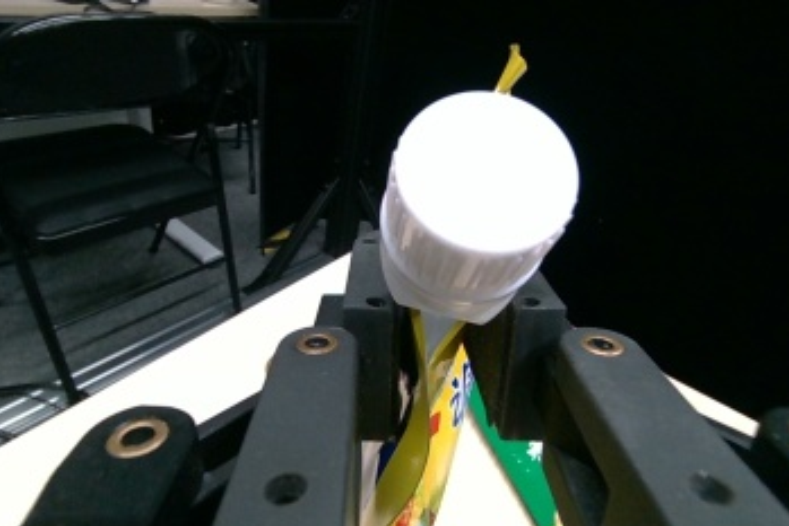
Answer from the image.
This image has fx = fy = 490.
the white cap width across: 2.4 cm
